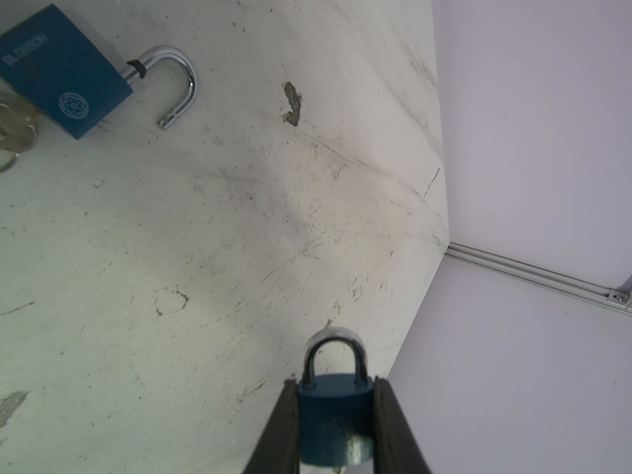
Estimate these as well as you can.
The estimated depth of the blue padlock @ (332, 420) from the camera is 0.08 m.
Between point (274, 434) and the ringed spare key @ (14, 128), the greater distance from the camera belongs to the ringed spare key @ (14, 128).
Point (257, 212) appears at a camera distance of 0.24 m.
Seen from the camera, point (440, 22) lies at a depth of 0.39 m.
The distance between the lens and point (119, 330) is 0.19 m.
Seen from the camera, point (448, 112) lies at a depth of 0.48 m.
